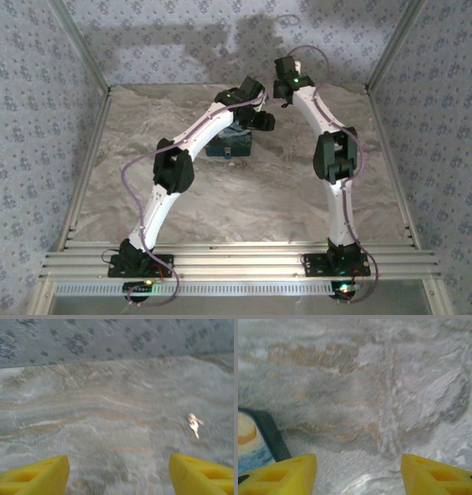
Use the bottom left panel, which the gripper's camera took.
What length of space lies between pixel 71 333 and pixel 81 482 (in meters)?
0.23

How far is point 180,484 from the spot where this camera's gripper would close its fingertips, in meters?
0.04

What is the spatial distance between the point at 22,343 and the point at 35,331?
34 mm

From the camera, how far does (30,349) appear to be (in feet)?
0.77

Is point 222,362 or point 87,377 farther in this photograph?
point 222,362

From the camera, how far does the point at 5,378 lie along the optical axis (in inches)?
9.70

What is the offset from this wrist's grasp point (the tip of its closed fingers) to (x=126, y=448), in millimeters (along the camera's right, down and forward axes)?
(13, 33, 141)

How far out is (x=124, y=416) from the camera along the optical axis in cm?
25.2

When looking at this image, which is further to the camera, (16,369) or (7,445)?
(16,369)

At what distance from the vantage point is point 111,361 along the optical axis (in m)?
0.28

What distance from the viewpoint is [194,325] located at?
25.1 centimetres

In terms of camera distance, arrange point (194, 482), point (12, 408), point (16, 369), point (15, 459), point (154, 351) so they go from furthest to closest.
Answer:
1. point (154, 351)
2. point (16, 369)
3. point (12, 408)
4. point (15, 459)
5. point (194, 482)

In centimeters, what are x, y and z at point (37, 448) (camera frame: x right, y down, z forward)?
(-12.4, 6.3, 21.9)

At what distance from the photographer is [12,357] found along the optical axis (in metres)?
0.24

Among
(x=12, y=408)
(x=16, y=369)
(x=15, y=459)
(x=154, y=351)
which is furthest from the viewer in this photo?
(x=154, y=351)

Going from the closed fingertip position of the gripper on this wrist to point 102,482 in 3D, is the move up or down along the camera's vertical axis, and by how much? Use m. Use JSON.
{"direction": "down", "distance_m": 0.078}

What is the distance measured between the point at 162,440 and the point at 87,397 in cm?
15.1

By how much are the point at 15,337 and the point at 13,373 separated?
67 mm

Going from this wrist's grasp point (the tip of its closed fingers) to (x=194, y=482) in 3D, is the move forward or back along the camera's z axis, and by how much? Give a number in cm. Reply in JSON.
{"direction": "back", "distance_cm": 2.8}

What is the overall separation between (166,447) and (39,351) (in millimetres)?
273

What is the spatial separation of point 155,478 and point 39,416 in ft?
0.70

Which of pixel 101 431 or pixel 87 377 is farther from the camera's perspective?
pixel 87 377

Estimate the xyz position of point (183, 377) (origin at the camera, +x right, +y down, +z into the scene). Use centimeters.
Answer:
(13.5, -6.0, 29.2)

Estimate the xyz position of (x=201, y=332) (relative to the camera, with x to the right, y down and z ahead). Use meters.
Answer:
(0.160, -0.143, 0.270)

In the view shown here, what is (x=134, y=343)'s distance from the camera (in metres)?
0.27

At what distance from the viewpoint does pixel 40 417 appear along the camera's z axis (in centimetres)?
23.3

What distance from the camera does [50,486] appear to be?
0.07m
